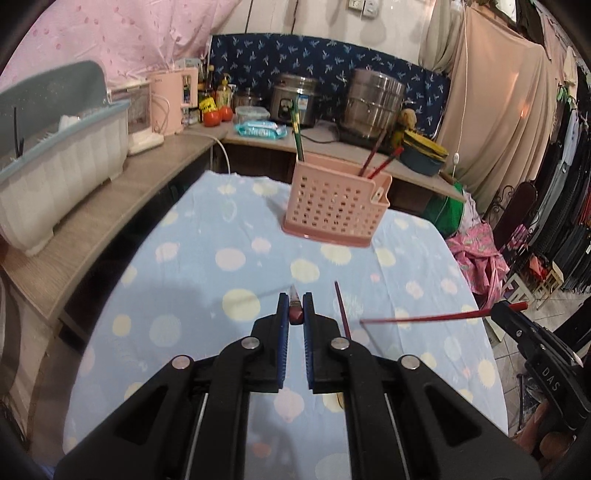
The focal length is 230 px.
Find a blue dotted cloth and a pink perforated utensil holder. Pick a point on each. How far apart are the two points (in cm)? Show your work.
Blue dotted cloth: at (216, 264), depth ≈ 34.1 cm
Pink perforated utensil holder: at (331, 207), depth ≈ 40.1 cm
Offset in the image plane ≈ 21.2 cm
Depth offset = 40.1 - 34.1 = 6.0 cm
Straight-line distance = sqrt(offset in the image plane^2 + depth offset^2) = sqrt(21.2^2 + 6.0^2) = 22.0 cm
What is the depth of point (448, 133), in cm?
100.3
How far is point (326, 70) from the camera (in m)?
1.008
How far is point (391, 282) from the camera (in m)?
0.389
